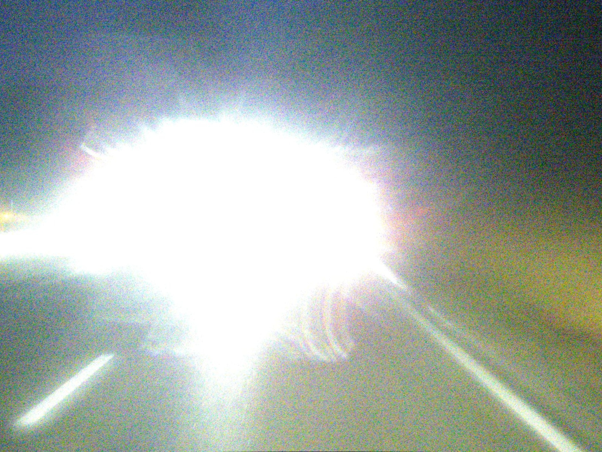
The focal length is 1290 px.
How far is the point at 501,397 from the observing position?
34.6ft

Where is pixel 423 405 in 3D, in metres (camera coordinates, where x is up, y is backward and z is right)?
(-1.34, -9.68, 0.92)

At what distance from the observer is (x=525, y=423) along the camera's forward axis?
30.3 ft

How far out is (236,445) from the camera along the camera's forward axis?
8295 mm

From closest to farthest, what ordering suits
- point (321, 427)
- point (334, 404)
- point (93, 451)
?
point (93, 451)
point (321, 427)
point (334, 404)

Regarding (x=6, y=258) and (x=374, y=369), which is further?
(x=6, y=258)

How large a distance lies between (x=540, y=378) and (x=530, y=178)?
27174 millimetres

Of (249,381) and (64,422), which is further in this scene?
(249,381)

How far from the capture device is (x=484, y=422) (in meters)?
8.99

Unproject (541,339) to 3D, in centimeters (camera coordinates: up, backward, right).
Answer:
(-108, -1237, 232)

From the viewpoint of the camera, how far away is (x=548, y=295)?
17531mm

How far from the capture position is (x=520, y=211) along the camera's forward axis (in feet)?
103

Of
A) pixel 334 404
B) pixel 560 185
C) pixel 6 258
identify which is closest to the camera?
pixel 334 404

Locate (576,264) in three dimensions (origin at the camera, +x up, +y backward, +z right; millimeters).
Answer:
(-548, -18603, 3990)

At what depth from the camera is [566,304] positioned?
1630 centimetres

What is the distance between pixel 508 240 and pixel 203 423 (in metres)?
18.7

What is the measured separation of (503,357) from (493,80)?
1445 inches

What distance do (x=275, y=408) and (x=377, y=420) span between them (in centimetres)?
84

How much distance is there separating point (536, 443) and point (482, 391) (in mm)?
2249

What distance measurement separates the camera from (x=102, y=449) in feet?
25.7

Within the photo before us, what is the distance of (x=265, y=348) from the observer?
13.5 meters

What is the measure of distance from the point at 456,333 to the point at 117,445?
7956 millimetres

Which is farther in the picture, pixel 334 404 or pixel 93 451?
pixel 334 404
